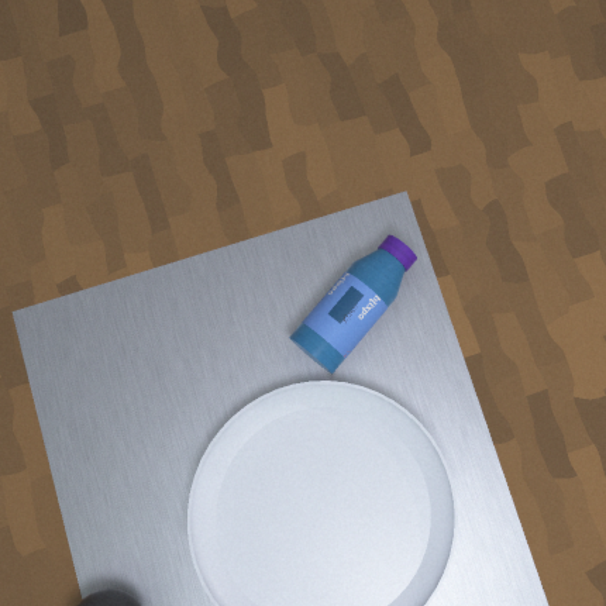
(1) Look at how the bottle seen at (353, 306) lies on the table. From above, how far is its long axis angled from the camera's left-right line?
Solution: 49 degrees.
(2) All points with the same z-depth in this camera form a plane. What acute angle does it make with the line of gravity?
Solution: 79 degrees.
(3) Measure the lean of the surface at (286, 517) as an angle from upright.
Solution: 90 degrees.
